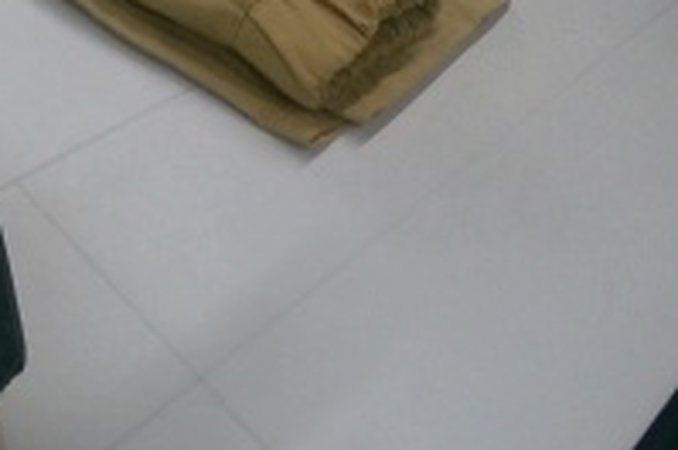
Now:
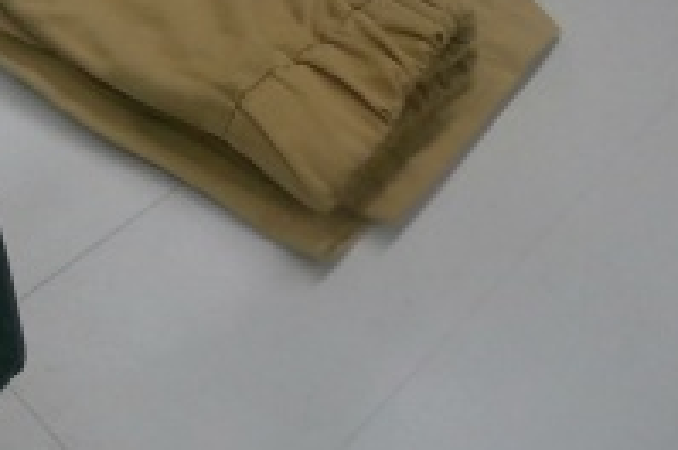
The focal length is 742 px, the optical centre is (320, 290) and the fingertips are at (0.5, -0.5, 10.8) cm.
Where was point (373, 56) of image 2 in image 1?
out of view
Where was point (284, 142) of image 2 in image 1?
[282, 43]
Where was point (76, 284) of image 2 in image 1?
[106, 150]
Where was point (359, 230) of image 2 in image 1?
[339, 128]
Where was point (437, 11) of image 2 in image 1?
out of view
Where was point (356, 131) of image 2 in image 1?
[340, 41]
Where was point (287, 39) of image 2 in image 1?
out of view
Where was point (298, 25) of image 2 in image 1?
out of view
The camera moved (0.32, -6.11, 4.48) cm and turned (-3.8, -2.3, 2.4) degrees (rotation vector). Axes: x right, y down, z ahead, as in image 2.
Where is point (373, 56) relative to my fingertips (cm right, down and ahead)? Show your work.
In image 1: out of view, so can't triangulate
Estimated depth ≈ 21.7 cm
Right of the camera = (x − centre x) × depth / focal length = (373 − 320) × 21.7 / 742 = 1.5 cm
Down from the camera = (y − centre y) × depth / focal length = (56 − 290) × 21.7 / 742 = -6.8 cm
From the fingertips = (right, down, depth) − fingertips = (1.5, -6.8, 21.7) − (0.5, -0.5, 10.8) = (1.0, -6.3, 10.9) cm
If I closed now, would that point be between the fingertips? no
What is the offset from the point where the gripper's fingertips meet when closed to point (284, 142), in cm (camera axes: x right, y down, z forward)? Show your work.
In image 1: (282, 43)
Lens distortion: small
Corrected for the turn = (282, 43) rotated by (3.8, 2.3, -2.4) degrees = (300, -11)
Disparity in y = -11 − 142 = -153 px
Pixels from centre = -11 − 290 = -301 px
Depth = (focal length × move down − pixels from centre × move ahead) / disparity = (742 × (-6.11) − (-301) × 4.48) / (-153) = (-4533.62 − (-1348.48)) / (-153) = -3185.14 / (-153) = 20.8 cm
Right of the camera = (x − centre x) × depth / focal length = (284 − 320) × 20.8 / 742 = -1.0 cm
Down from the camera = (y − centre y) × depth / focal length = (142 − 290) × 20.8 / 742 = -4.1 cm
From the fingertips = (right, down, depth) − fingertips = (-1.0, -4.1, 20.8) − (0.5, -0.5, 10.8) = (-1.5, -3.6, 10.0) cm
If I closed now, would that point be between the fingertips? no
